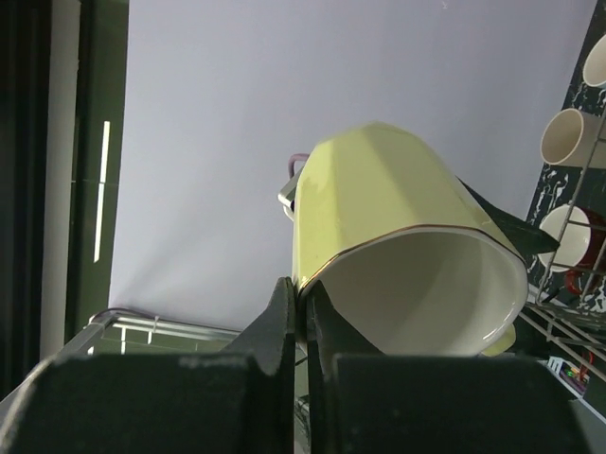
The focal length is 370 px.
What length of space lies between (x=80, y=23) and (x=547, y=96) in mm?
2357

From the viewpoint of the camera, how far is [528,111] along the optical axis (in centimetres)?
83.4

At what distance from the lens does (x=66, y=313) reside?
252.4 cm

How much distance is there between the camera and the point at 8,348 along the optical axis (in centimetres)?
230.5

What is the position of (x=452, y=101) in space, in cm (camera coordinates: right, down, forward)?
(32.6, -29.0, 82.6)

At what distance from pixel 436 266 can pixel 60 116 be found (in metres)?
2.560

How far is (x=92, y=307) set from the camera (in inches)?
102.14

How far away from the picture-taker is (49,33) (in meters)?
2.013

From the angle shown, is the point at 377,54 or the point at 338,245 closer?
the point at 338,245

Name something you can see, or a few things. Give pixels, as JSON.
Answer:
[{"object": "yellow-green mug", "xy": [397, 235]}]

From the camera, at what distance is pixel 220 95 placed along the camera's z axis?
2.650 ft

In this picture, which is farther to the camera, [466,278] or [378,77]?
[378,77]

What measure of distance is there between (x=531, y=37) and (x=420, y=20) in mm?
247

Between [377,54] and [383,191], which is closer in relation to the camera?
[383,191]

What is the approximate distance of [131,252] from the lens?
89.5cm

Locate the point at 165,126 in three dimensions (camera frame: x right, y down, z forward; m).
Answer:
(-0.315, -0.233, 0.821)

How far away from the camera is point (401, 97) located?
0.821 m

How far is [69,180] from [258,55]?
198.1 cm
